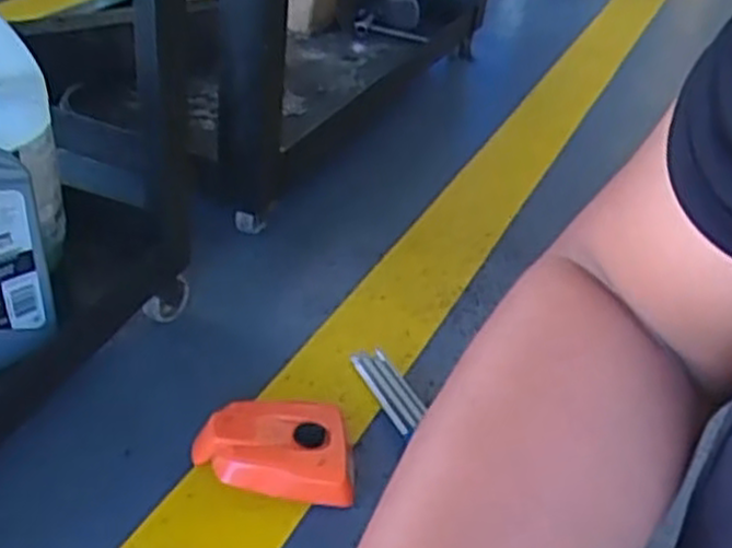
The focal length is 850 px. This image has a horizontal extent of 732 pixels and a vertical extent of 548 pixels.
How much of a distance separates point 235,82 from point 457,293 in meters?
0.34

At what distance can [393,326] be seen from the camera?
2.905 feet

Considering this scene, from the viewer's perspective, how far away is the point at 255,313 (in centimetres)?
87.7

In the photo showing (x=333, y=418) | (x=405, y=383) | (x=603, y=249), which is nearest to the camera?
(x=603, y=249)

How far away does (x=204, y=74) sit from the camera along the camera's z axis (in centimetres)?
114.7

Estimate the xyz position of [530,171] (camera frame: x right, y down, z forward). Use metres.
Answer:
(0.236, -0.148, 1.252)

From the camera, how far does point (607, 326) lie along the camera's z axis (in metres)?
0.31

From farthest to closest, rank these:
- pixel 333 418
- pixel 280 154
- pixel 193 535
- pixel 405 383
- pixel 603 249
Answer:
1. pixel 280 154
2. pixel 405 383
3. pixel 333 418
4. pixel 193 535
5. pixel 603 249

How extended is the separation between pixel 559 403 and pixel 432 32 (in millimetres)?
1155

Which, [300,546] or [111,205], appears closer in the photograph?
[300,546]

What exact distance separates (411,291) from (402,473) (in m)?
0.64

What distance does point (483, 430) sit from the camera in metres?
0.30

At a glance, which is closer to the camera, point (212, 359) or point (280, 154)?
point (212, 359)

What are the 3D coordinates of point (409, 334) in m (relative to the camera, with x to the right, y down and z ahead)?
(0.045, 0.063, 0.881)

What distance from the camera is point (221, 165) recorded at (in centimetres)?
90.0

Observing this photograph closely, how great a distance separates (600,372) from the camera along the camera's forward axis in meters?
0.31

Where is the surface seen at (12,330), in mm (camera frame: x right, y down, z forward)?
(-279, 45, 649)

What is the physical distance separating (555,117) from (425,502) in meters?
1.17

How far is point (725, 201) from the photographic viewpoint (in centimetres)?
26.2

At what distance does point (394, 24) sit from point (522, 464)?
1.20 meters

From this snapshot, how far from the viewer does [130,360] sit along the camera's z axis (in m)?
0.77

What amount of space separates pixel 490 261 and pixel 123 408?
472mm
